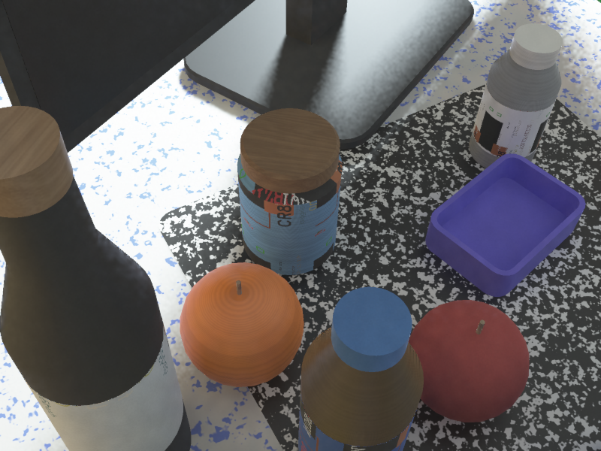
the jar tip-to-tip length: 104 millimeters.
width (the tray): 68 millimeters.
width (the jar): 58 millimeters.
